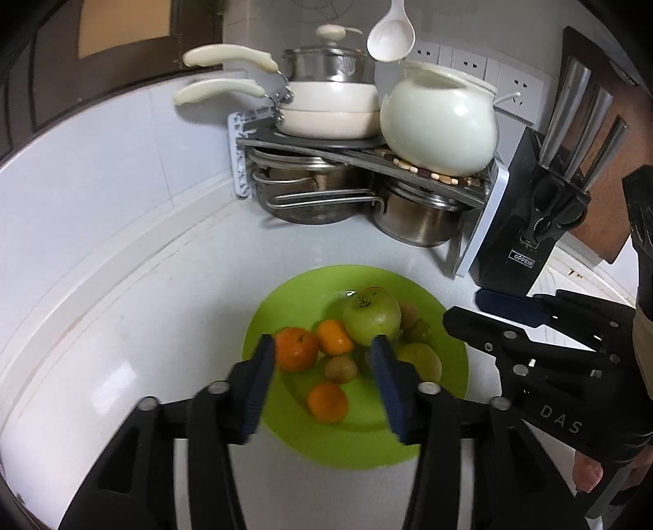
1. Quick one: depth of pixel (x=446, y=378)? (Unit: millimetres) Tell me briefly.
The depth is 206 mm.
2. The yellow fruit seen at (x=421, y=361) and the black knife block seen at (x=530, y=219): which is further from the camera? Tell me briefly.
It would be the black knife block.
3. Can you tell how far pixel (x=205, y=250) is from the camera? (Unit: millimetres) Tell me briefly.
I'd say 340 mm.
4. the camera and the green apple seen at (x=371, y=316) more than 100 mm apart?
Yes
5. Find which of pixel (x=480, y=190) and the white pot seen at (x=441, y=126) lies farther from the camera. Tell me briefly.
It's pixel (x=480, y=190).
